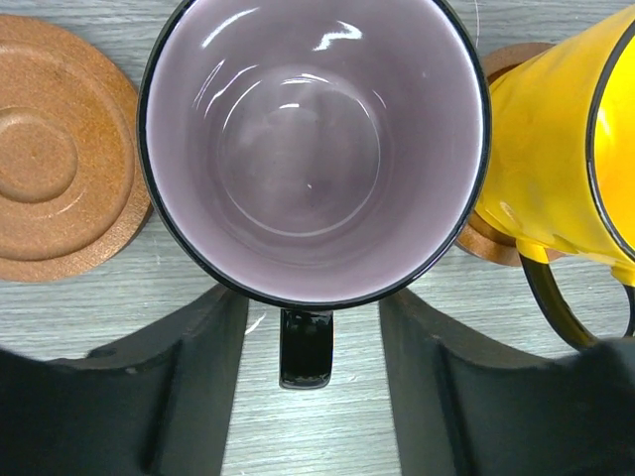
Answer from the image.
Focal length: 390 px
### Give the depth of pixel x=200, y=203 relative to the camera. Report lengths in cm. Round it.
About 11cm from the camera.

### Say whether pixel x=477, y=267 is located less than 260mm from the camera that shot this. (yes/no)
Yes.

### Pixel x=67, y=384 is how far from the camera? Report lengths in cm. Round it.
It's roughly 5cm from the lens.

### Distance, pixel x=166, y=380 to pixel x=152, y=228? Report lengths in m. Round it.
Best guess: 0.13m.

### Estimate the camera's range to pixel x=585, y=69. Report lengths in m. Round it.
Somewhere near 0.11m.

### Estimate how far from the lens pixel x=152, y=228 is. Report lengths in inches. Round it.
Pixel x=152, y=228 sits about 7in away.

